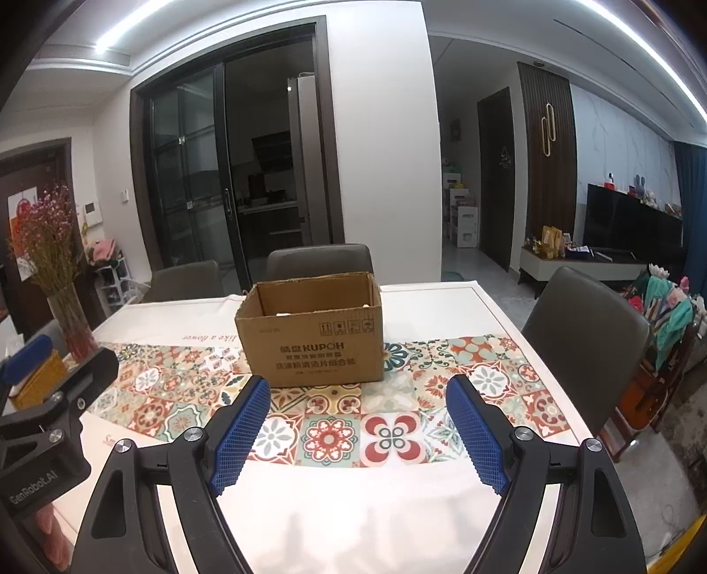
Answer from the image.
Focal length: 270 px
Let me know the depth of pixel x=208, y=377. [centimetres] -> About 49.7 centimetres.
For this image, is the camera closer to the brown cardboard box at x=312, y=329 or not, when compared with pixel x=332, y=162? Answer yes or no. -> yes
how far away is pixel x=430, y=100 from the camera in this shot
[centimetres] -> 119.4 centimetres from the camera.
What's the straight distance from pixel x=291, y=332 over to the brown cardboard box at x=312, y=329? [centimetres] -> Close to 3.3 centimetres.
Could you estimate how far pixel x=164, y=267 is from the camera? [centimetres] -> It's roughly 180.2 centimetres from the lens.
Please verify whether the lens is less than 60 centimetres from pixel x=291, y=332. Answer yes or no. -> yes
